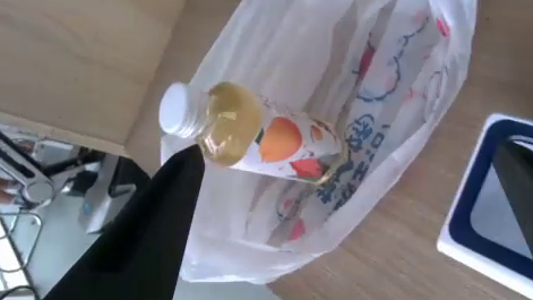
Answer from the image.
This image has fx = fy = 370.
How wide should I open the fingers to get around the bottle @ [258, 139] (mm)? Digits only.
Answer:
61
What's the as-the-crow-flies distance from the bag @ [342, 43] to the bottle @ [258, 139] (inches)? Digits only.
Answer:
7.0
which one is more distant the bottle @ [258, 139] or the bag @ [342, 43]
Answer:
bag
